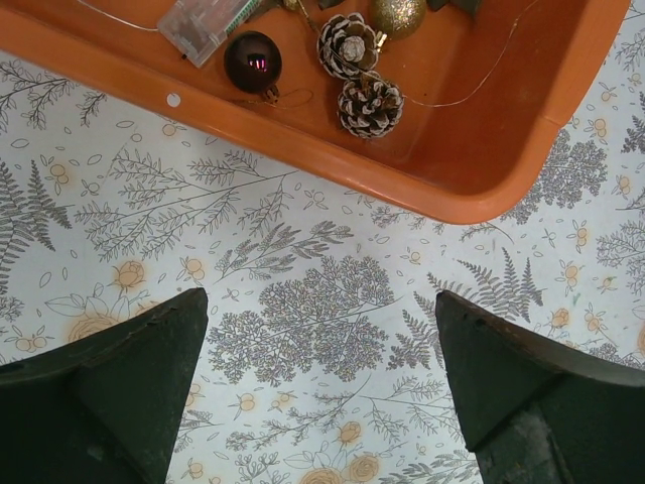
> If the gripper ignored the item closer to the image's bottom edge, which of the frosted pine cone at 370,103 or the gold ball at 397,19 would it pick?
the gold ball
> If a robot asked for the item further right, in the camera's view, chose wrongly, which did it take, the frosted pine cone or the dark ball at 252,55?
the dark ball
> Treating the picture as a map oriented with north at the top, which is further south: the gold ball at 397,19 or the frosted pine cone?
the frosted pine cone
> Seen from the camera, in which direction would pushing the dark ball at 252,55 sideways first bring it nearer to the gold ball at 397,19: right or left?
right
